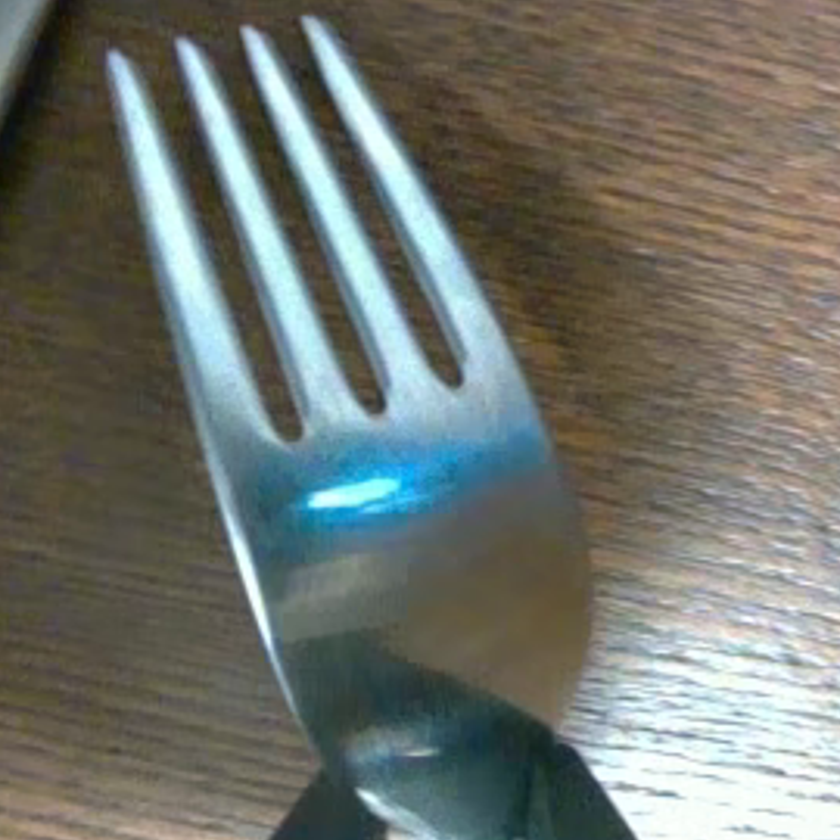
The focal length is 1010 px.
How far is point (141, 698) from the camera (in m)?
0.095
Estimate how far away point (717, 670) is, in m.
0.096
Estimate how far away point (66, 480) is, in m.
0.091
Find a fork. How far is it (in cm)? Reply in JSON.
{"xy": [399, 508], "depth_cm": 8.9}
